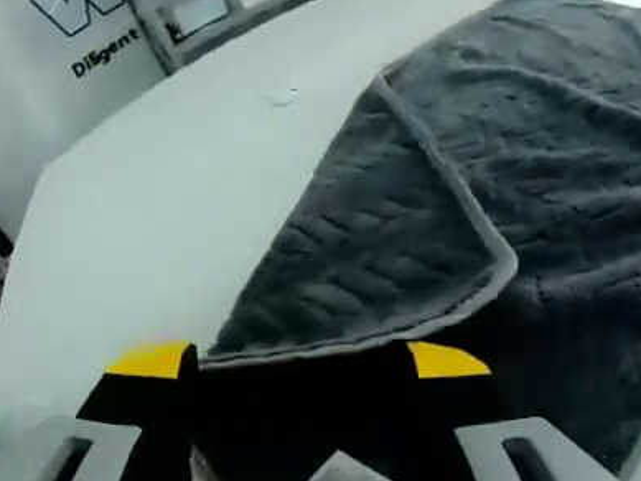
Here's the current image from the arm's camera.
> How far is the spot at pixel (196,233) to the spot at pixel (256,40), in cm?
64.8 cm.
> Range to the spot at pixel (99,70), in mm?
1852 mm.
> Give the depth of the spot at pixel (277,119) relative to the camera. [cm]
35.5 cm.
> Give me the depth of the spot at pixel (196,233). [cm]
26.7 cm.
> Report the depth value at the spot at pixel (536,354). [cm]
11.9 cm.
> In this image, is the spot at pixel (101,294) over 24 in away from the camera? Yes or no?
No.
